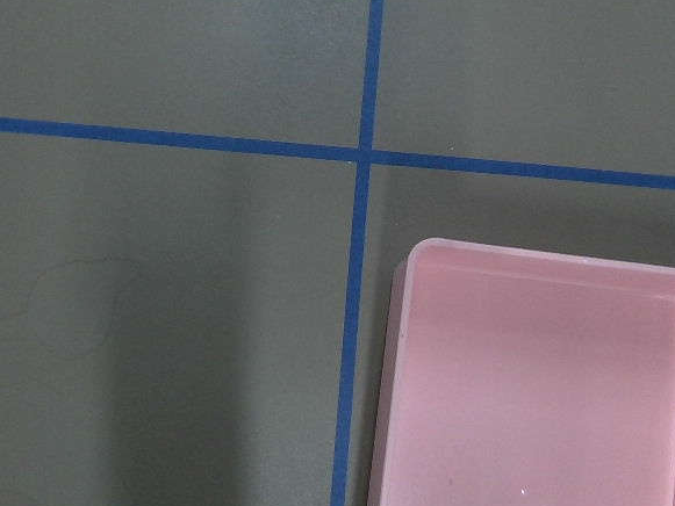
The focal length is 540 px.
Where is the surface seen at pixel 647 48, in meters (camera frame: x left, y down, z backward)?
(-0.238, -0.158, -0.409)

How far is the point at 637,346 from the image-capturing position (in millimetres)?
397

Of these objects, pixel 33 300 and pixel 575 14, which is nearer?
pixel 33 300

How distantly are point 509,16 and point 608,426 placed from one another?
31.3 centimetres

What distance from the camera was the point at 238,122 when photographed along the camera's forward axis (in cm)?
39.2

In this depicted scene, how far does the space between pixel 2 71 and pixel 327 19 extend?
0.239m

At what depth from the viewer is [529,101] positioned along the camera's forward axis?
403 mm

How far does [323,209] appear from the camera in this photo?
393 mm

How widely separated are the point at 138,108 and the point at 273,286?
0.533 ft

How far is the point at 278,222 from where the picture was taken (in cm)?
39.1

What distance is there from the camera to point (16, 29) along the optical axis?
38.6 cm

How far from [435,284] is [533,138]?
0.440 feet

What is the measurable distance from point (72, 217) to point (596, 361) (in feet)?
1.291

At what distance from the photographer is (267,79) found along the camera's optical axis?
0.394 m

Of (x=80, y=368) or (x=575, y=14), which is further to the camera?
(x=575, y=14)

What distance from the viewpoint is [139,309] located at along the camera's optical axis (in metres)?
0.384

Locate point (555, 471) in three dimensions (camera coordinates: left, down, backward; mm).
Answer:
(-157, 157, -389)

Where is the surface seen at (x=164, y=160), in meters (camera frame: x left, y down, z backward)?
(0.126, -0.067, -0.388)

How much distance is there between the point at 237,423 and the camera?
38.5 cm

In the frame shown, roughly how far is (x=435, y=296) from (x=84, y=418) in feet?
0.864
